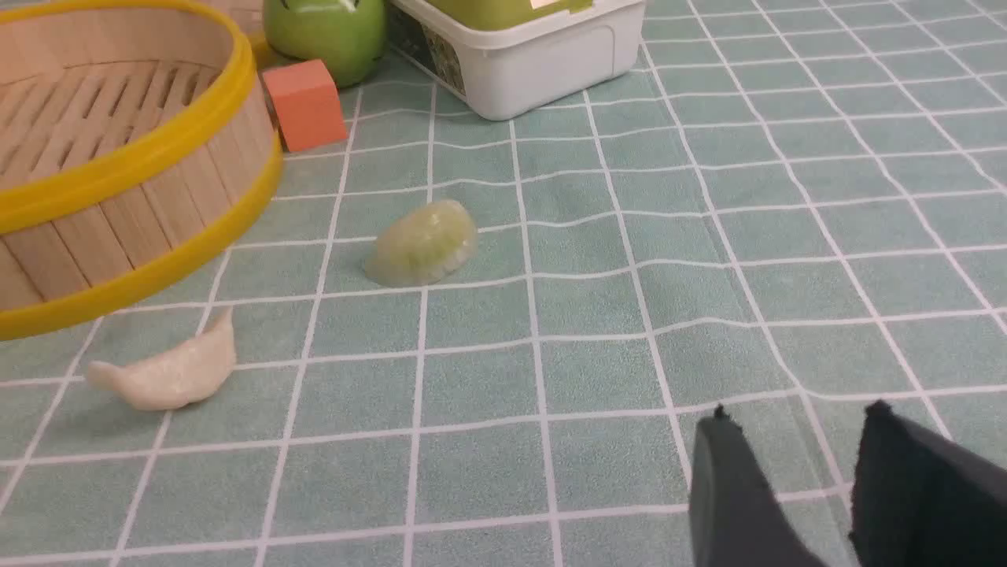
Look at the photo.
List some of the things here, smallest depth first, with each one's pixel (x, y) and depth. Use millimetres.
- yellow wooden basket: [138, 139], 301 mm
- pale green oval object: [434, 240], 320 mm
- orange block: [306, 104], 399 mm
- white plastic container: [505, 74], 400 mm

